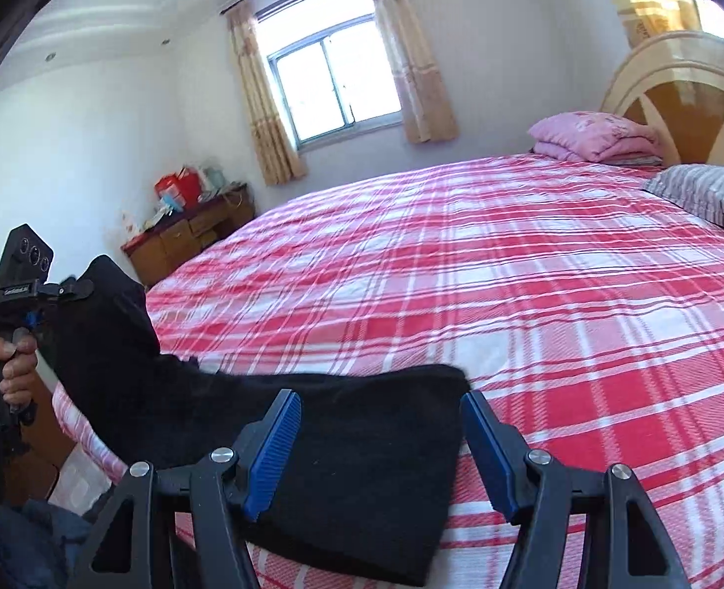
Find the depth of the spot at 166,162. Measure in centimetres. 225.7 centimetres
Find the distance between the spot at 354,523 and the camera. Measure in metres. 0.124 metres
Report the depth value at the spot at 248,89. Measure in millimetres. 2044 millimetres
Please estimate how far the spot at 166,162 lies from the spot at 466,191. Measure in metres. 2.810 metres
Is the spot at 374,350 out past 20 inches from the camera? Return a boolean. false
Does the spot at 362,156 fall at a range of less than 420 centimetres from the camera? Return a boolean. true
